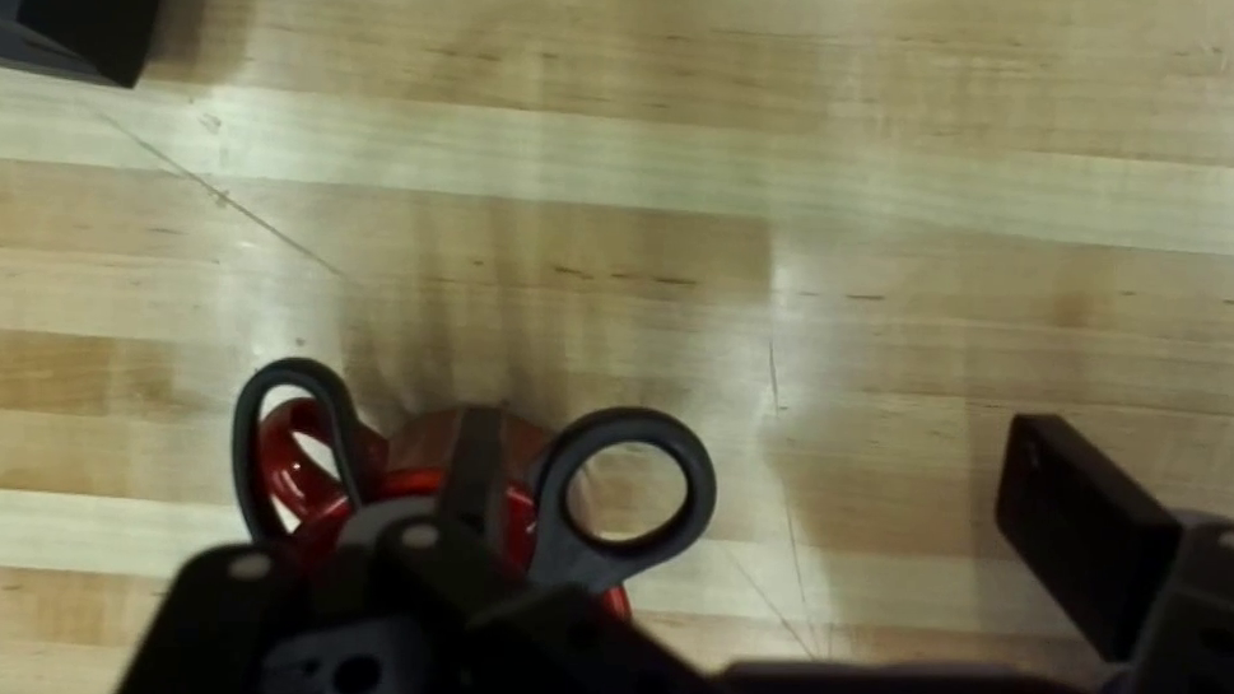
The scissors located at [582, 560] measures 4.1cm across.
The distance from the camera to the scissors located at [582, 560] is 20.9cm.
